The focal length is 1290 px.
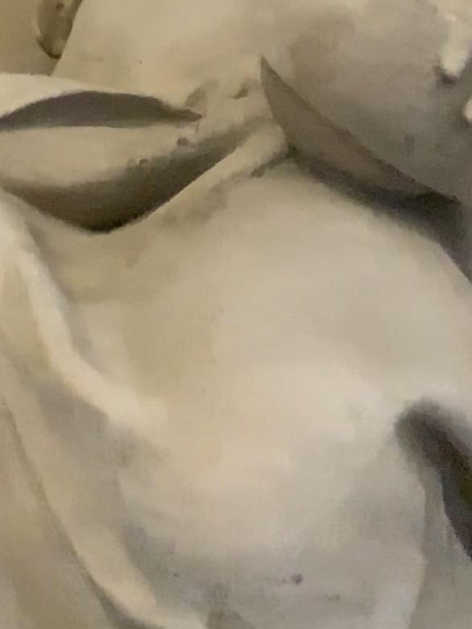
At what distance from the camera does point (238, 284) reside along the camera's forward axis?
121 centimetres

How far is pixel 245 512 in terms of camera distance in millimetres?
1065

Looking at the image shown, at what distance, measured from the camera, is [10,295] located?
1289 mm

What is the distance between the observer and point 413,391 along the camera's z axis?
3.77ft

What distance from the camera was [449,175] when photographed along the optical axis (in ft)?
4.33

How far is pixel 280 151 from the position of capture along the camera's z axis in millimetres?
1475

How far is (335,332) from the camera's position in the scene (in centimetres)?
116
